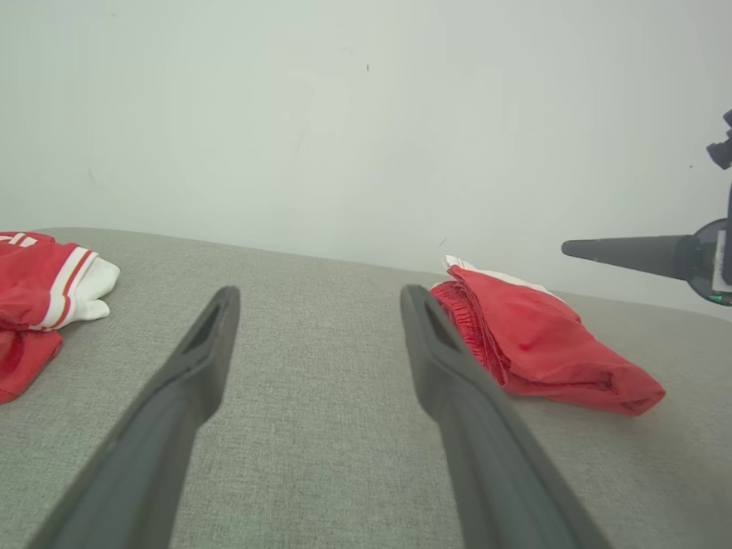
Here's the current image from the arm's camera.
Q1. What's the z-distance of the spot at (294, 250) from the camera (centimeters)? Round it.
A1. 70 centimeters

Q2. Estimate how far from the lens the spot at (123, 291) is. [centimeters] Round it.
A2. 35 centimeters

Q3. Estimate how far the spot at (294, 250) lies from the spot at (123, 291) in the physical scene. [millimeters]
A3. 372 millimeters

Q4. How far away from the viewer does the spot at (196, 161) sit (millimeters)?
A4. 622 millimeters

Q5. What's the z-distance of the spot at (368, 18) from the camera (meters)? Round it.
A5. 0.59 meters

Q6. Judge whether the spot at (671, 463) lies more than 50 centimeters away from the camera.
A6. no

